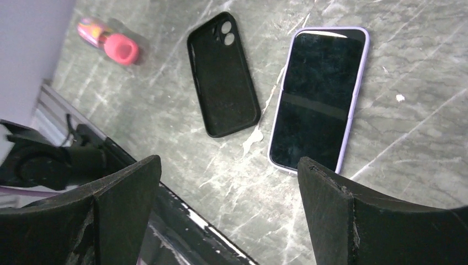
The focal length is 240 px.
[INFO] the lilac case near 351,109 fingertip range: 14.0 cm
